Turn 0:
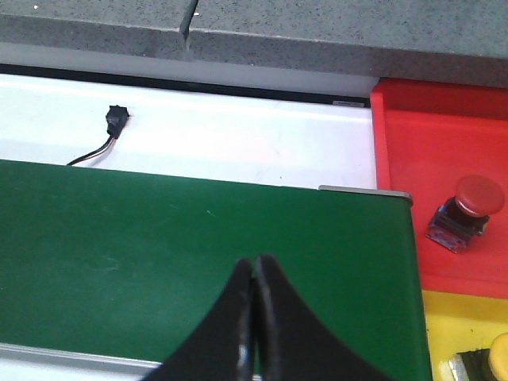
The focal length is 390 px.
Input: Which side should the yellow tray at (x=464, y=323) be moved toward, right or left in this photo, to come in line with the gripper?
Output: left
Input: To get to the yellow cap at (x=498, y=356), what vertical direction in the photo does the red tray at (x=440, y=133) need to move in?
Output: down
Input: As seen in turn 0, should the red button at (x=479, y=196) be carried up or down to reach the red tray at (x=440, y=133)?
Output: up
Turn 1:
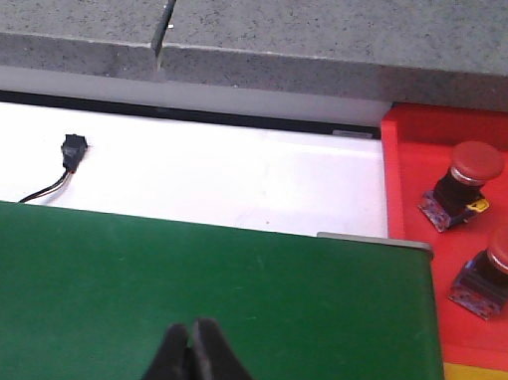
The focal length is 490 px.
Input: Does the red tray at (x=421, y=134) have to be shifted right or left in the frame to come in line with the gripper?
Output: left
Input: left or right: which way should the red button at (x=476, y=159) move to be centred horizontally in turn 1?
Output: left
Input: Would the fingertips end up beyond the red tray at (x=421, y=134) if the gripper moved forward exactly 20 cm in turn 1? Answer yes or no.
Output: no
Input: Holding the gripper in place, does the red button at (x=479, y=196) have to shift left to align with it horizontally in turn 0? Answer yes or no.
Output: yes
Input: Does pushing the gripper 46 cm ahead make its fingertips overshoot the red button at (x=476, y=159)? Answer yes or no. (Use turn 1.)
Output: yes
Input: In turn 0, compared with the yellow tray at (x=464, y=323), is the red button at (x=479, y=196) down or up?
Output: up
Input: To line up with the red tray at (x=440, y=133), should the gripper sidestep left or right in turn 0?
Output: right
